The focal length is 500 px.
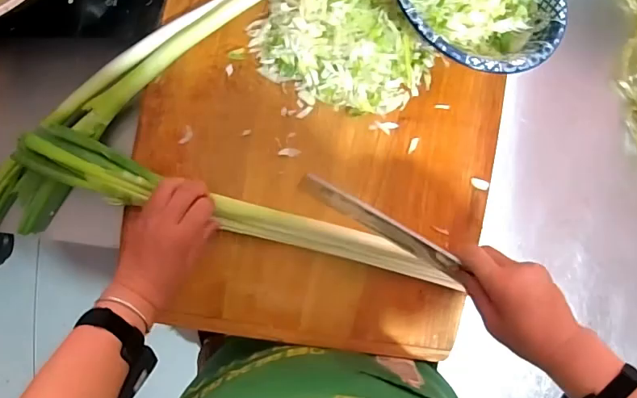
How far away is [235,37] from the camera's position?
0.566 m

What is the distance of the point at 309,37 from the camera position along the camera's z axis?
0.547m

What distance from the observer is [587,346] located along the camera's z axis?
0.369 meters

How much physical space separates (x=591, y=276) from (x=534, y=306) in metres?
0.341

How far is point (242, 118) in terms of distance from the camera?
1.874ft

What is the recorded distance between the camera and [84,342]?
38.1cm

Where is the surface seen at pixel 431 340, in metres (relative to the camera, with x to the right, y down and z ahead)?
(0.143, 0.176, 0.598)

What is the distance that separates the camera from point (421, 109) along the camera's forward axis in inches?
23.32

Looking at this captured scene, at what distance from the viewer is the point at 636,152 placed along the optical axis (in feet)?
2.233

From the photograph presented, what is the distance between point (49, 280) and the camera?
1.285 m

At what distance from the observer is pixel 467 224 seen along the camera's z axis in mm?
599

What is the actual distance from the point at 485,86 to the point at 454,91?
44 millimetres

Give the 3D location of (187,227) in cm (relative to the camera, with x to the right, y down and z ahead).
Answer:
(-13.1, 2.6, 48.8)

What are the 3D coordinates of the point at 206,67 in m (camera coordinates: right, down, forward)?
(-0.129, -0.158, 0.565)
